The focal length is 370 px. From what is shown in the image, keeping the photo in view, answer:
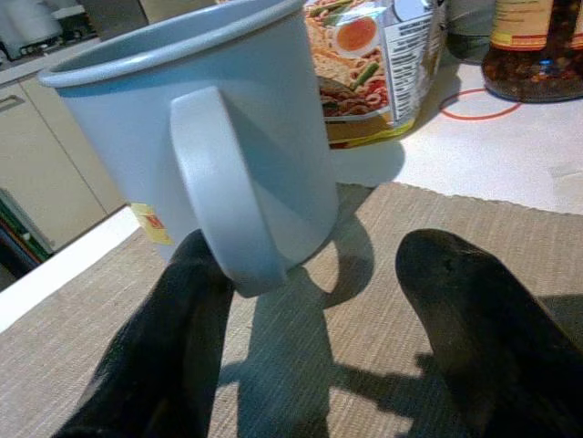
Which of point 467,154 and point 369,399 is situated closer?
point 369,399

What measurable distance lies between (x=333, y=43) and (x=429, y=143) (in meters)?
0.070

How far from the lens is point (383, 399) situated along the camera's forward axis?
0.313 ft

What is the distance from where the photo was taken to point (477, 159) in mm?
169

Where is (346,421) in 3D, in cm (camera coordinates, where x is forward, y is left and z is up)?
(9.3, -1.4, -5.2)

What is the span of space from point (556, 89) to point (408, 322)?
159mm

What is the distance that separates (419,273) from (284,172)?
52 mm

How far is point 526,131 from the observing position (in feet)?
0.588

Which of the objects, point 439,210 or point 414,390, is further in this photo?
point 439,210

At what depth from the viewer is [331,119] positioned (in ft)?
0.667

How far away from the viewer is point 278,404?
100 millimetres

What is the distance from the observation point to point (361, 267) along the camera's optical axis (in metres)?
0.131

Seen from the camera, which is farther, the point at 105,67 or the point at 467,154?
the point at 467,154

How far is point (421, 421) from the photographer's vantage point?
3.50 inches

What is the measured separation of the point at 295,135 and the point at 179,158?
0.164ft

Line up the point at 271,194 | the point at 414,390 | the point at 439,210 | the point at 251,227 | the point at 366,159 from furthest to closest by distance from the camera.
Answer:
the point at 366,159, the point at 439,210, the point at 271,194, the point at 414,390, the point at 251,227

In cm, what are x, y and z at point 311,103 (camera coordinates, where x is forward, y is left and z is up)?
(12.5, -0.7, 3.8)

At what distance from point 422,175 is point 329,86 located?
0.069 metres

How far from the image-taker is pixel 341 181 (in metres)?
0.179

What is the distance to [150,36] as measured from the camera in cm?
15.5

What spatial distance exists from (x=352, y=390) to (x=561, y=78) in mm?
186

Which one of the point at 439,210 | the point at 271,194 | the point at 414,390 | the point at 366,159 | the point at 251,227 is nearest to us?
the point at 251,227

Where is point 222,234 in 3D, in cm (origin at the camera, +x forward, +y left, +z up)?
(7.4, 1.4, -0.4)
